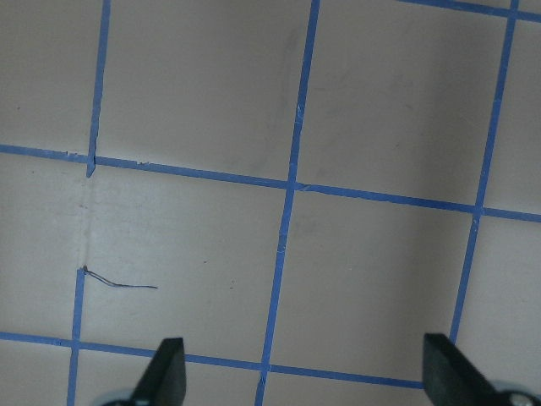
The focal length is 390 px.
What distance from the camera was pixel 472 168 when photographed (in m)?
0.492

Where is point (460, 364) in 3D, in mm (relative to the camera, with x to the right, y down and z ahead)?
(58, 50, 120)

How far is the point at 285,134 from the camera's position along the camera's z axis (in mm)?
484

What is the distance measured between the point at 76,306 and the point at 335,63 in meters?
0.446

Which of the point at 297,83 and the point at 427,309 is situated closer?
the point at 297,83

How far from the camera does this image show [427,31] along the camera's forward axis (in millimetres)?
473

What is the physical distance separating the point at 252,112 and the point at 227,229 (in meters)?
0.149

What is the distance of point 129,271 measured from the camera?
50.0 centimetres

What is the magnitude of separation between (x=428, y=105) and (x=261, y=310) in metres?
0.332

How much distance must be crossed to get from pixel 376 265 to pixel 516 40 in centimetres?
32.4

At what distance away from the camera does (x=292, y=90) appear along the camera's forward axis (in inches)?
18.82

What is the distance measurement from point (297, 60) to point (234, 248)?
0.243m

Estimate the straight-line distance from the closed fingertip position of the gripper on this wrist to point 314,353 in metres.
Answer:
0.384

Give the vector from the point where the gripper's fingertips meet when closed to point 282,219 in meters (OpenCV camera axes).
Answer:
(0.001, -0.037, 0.335)

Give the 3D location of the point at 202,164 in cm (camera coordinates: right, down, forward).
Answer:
(-8.6, -4.8, 48.6)

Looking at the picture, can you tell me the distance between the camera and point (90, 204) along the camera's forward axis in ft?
1.607

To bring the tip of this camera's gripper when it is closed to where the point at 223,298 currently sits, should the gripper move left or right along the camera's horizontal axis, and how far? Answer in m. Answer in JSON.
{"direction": "left", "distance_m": 0.074}

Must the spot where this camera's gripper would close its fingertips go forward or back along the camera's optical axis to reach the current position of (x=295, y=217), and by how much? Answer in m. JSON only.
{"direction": "forward", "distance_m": 0.335}

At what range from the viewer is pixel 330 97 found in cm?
48.0

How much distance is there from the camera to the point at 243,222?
1.624ft

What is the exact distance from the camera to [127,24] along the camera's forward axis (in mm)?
467

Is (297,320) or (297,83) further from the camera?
(297,320)

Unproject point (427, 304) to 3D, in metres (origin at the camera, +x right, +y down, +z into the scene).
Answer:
(0.201, 0.131, 0.510)

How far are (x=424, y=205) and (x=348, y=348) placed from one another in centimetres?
21.0

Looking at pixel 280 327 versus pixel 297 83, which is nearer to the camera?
pixel 297 83
